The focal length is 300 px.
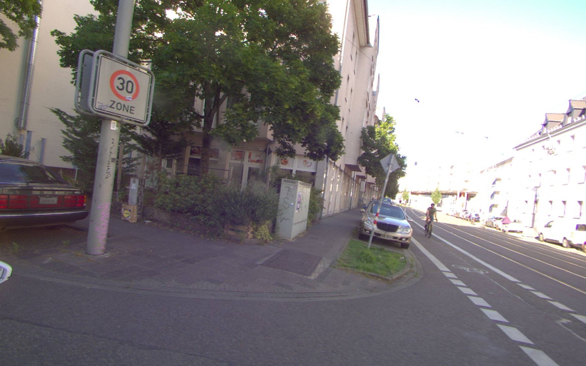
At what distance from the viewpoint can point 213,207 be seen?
7277 mm

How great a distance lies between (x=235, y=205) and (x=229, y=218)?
336 millimetres

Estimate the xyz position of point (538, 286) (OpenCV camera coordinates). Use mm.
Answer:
(6044, 2269, 7454)

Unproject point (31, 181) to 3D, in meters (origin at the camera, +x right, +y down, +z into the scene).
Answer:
(-4.84, -0.18, 5.55)

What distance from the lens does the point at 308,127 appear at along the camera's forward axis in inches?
333

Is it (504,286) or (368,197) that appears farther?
(368,197)

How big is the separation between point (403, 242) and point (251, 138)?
634 centimetres

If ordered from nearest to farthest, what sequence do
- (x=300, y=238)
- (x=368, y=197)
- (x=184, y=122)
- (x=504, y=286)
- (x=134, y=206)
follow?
(x=504, y=286), (x=134, y=206), (x=300, y=238), (x=184, y=122), (x=368, y=197)

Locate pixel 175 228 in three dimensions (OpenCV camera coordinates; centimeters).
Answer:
(-317, 95, 804)

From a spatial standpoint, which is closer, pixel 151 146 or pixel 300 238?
pixel 300 238

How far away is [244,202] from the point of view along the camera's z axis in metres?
7.10

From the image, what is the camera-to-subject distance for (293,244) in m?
8.28

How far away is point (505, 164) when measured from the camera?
6367cm

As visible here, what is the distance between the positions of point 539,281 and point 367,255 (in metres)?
4.92

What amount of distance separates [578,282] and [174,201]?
37.1 ft

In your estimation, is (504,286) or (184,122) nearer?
(504,286)

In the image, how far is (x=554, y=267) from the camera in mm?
10944

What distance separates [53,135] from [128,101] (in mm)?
18285

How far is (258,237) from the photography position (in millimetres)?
7545

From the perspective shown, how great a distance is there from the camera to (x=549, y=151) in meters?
28.7

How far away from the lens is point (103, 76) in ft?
15.7

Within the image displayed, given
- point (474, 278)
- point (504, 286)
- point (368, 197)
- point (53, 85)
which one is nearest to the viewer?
point (504, 286)

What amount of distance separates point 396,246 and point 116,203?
31.6 ft
